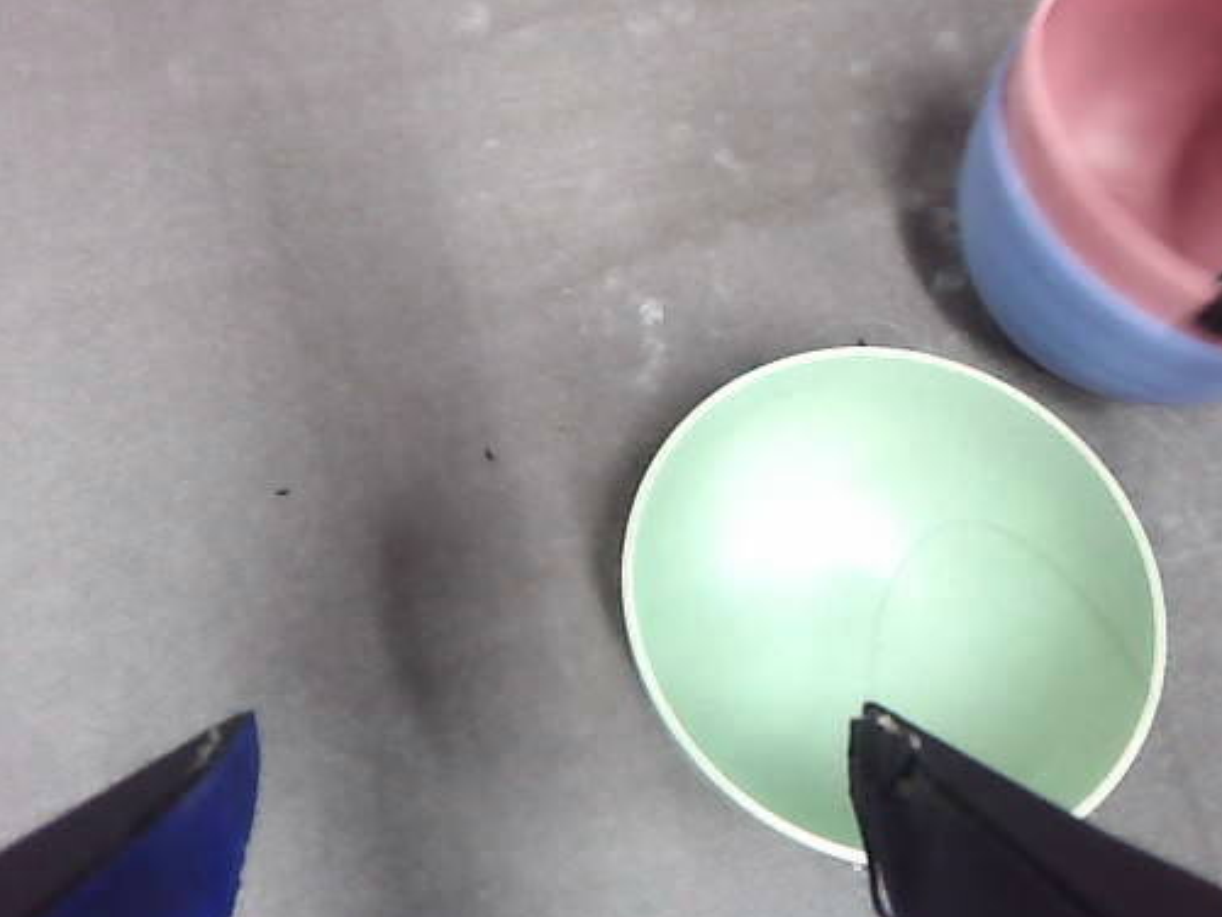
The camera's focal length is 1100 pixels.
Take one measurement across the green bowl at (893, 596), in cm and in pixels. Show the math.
Real size ≈ 14.8 cm
Opposite edges: (634, 658), (1144, 537)
Size in the image = √((1144 - 634)² + (658 - 537)²) = 524 px
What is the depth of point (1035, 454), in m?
0.333
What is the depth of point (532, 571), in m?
0.387
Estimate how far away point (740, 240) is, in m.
0.438
